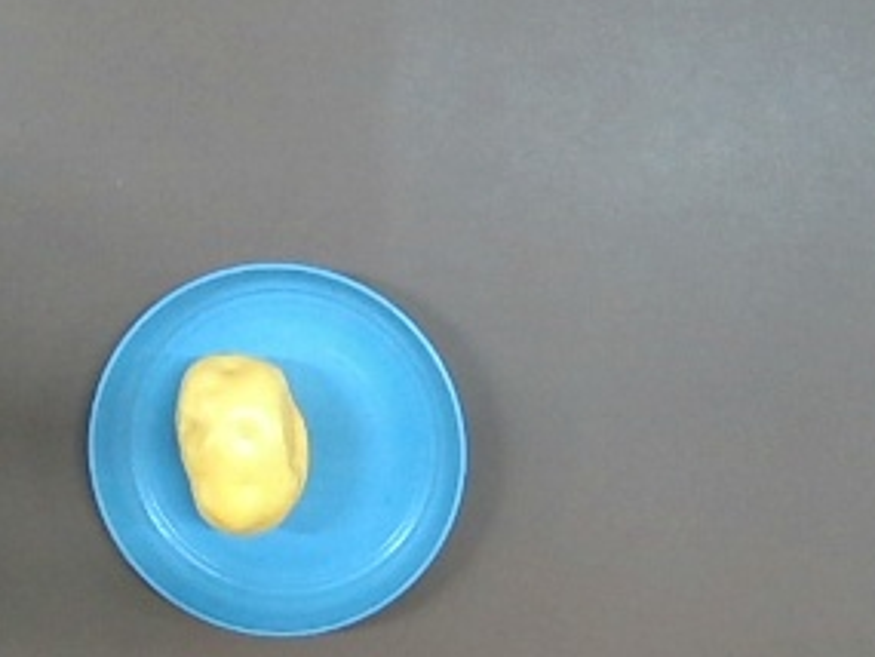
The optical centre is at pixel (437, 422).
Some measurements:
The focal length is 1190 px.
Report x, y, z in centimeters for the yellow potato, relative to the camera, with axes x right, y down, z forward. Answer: (-9.6, 0.4, 58.3)
